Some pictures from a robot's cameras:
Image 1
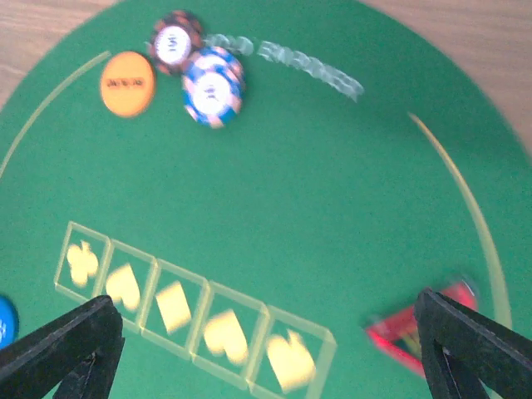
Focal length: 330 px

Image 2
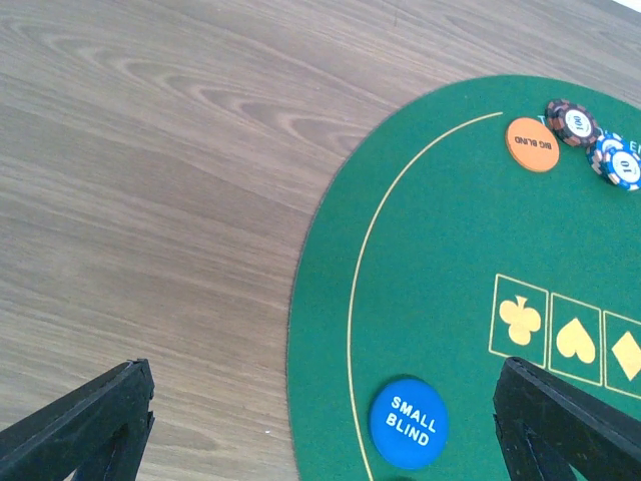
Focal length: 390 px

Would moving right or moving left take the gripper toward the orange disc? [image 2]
Right
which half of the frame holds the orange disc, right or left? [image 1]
Left
